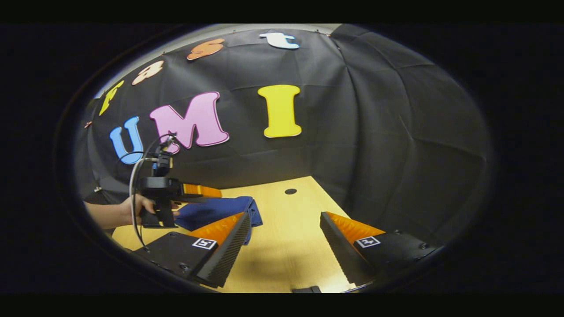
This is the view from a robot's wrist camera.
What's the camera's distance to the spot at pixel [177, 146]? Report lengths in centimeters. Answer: That's 52.0 cm.
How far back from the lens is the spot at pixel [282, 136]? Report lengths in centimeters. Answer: Close to 61.9 cm.
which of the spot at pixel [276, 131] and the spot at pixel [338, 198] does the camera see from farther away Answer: The spot at pixel [338, 198].
